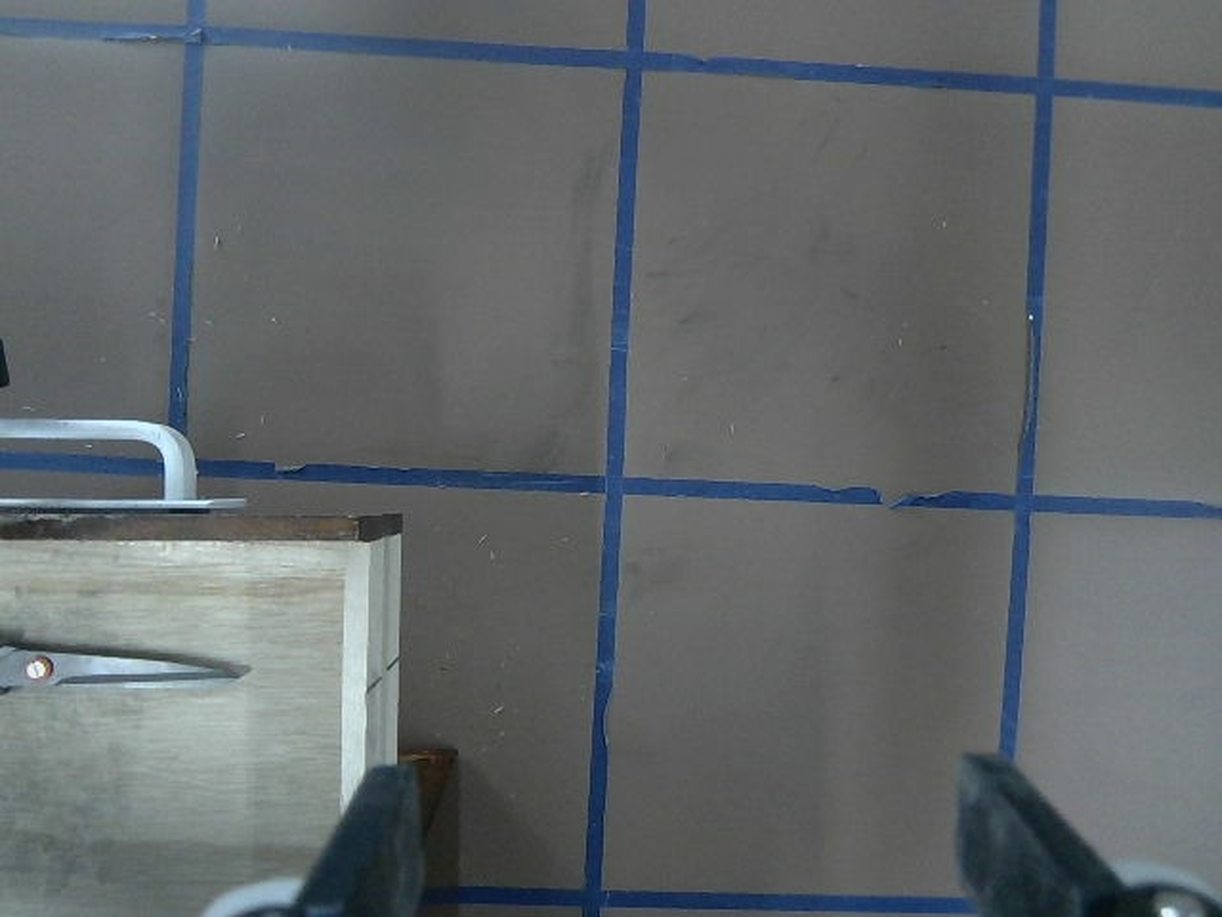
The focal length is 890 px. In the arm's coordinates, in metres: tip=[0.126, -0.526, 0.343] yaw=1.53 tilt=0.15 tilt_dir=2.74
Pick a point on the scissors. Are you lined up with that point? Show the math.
Scissors: pixel (27, 667)
Where the gripper would land: (611, 582)
Error right in the picture ≈ -0.241 m
Error up in the picture ≈ -0.015 m
Picture right, in the arm's axes = (cos(yaw), sin(yaw)) = (cos(1.53), sin(1.53)) = (0.041, 0.999)
Picture up, in the arm's axes = (-sin(yaw), cos(yaw)) = (-0.999, 0.041)
Move = error right × picture right + error up × picture up = -0.241 × (0.041, 0.999) + (-0.015) × (-0.999, 0.041) = (0.005, -0.241) m
Goal = tip + move = (0.126, -0.526) + (0.005, -0.241) = (0.131, -0.767) m
Distance to move = √(0.005² + (-0.241)²) = 0.241 m
Lined up (within 0.02 m)? 0.241 ≥ 0.02, so no
